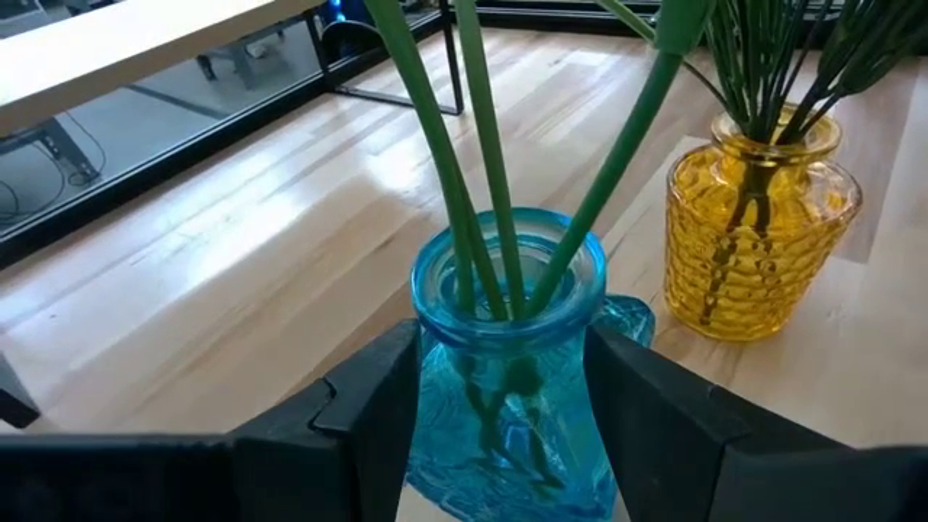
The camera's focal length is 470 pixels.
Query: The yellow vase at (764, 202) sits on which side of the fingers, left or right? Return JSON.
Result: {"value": "right"}
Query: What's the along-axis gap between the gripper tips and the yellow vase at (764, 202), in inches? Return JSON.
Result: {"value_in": 3.5}
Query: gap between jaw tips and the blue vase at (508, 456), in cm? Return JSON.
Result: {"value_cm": 2.9}
